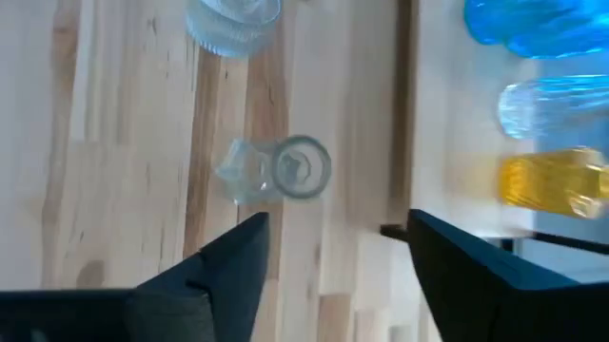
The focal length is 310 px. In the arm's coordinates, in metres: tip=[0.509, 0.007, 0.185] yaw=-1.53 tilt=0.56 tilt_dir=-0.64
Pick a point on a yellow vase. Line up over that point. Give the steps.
Yellow vase: pixel (553, 181)
Going straight down, the gripper lands at: (245, 203)
Offset right in the image ≈ 0.292 m
Offset up in the image ≈ 0.022 m
Image right, in the arm's axes = (cos(yaw), sin(yaw)) = (cos(-1.53), sin(-1.53)) = (0.041, -0.999)
Image up, in the arm's axes = (-sin(yaw), cos(yaw)) = (0.999, 0.041)
Move = offset right × image right + offset up × image up = 0.292 × (0.041, -0.999) + 0.022 × (0.999, 0.041) = (0.034, -0.291) m
Target = tip + move = (0.509, 0.007) + (0.034, -0.291) = (0.543, -0.284) m
Distance to move = √(0.034² + (-0.291)²) = 0.293 m
Lined up already (within 0.02 m)? 0.293 ≥ 0.02, so no
